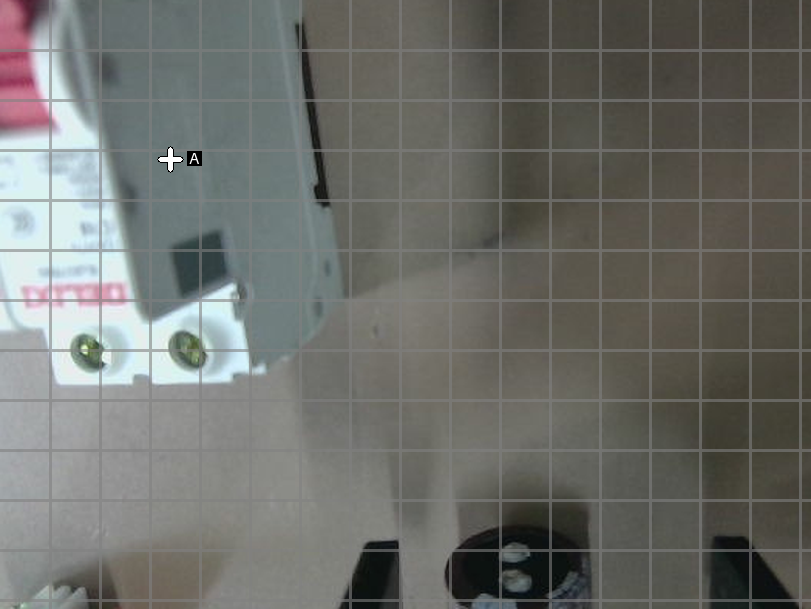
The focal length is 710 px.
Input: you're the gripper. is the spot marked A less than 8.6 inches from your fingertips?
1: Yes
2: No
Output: 1
